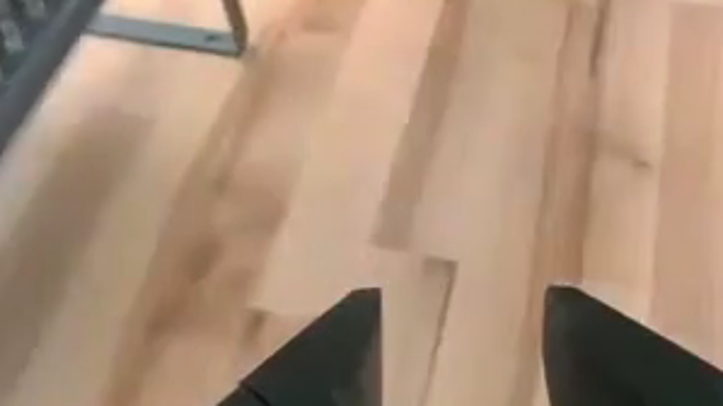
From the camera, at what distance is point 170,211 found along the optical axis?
0.40 m

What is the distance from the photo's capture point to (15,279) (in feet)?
1.25

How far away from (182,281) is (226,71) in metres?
0.13

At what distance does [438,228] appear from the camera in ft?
1.24

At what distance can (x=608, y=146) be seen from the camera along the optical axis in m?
0.39

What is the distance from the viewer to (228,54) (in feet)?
1.48

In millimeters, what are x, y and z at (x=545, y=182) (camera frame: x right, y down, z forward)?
(92, -10, 386)

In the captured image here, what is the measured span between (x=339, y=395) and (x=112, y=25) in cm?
44.0

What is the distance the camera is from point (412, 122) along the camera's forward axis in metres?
0.41

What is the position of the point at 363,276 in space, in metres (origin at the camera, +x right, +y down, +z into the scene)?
(0.002, 0.034, 0.366)

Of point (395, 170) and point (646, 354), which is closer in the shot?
point (646, 354)

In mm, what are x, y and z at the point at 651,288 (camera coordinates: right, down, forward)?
(132, 39, 351)

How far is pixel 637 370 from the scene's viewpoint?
0.08 meters

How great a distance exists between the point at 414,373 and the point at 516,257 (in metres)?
0.07

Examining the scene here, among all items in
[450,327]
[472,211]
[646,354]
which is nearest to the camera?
[646,354]

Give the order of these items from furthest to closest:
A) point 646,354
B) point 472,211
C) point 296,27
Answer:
point 296,27
point 472,211
point 646,354

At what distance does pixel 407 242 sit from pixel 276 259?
0.205 feet

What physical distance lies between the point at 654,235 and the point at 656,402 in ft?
1.03

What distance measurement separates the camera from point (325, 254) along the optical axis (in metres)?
0.38

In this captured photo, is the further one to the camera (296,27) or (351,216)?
(296,27)

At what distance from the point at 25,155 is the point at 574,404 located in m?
0.39

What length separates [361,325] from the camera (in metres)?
0.09

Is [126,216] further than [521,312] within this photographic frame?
Yes
